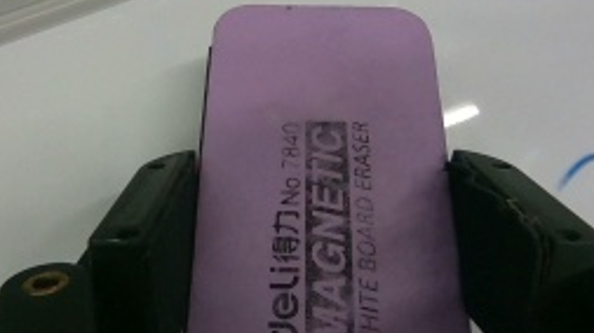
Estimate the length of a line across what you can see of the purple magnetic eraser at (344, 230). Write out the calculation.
Actual size ≈ 4.2 cm
Edge pixels: (198, 230), (451, 230)
Size in the image = 451 − 198 = 253 px
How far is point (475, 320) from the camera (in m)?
0.079
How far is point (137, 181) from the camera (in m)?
0.085
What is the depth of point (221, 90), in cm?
9.6
